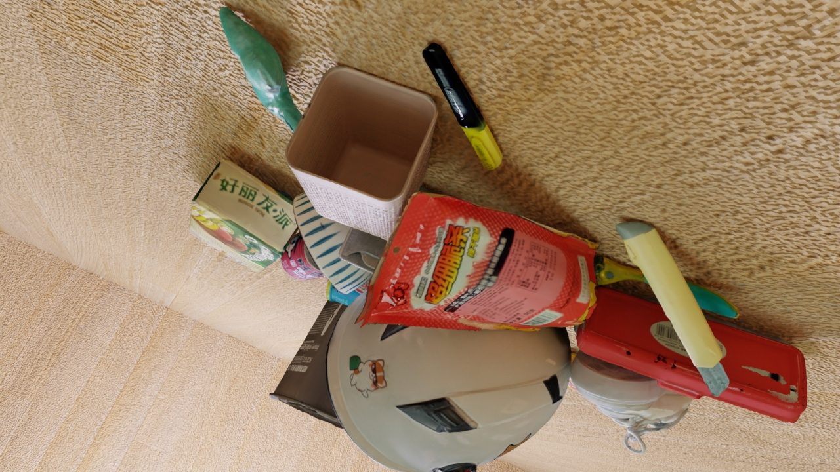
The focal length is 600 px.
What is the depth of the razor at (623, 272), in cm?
54.3
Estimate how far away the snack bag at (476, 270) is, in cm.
50.0
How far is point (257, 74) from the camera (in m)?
0.444
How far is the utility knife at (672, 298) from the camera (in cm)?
49.8
